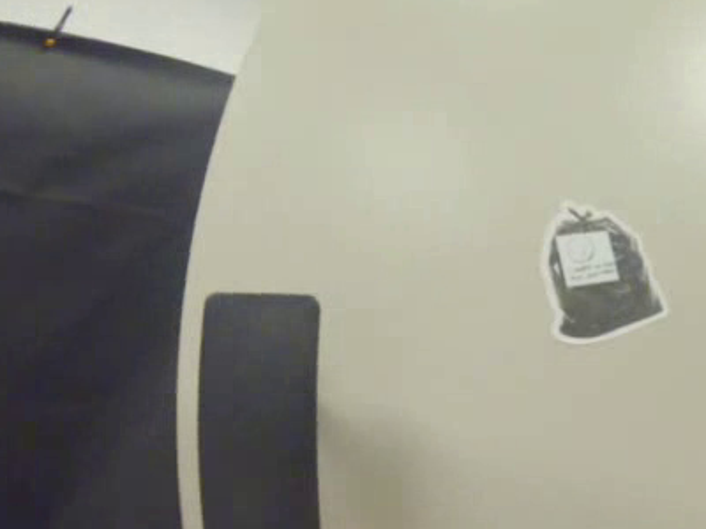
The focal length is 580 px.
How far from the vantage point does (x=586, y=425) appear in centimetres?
16.7

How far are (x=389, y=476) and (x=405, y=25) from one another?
213 mm

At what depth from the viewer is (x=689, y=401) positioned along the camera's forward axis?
16.3 centimetres

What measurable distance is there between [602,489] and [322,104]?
198 mm

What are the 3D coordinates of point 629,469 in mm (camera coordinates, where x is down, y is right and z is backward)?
(77, 89, -159)

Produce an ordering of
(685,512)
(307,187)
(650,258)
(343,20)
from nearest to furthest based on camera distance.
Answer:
(685,512) < (650,258) < (307,187) < (343,20)

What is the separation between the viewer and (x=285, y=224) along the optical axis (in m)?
0.208

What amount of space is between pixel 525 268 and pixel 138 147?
3.526 ft

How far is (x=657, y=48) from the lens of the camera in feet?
0.724

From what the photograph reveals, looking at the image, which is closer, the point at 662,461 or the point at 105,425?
the point at 662,461

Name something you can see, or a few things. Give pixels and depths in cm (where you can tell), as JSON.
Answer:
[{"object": "cabinet door", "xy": [615, 420], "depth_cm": 16.5}, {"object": "dark handle", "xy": [256, 457]}]

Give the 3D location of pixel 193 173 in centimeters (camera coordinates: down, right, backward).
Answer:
(-19.7, -30.8, -103.1)

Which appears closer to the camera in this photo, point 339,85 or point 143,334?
point 339,85

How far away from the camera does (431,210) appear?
7.95 inches

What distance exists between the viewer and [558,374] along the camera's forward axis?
0.571ft

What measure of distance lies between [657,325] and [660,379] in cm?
2.2

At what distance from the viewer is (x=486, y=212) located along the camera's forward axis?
19.9 centimetres

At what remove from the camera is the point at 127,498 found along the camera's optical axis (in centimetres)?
82.4
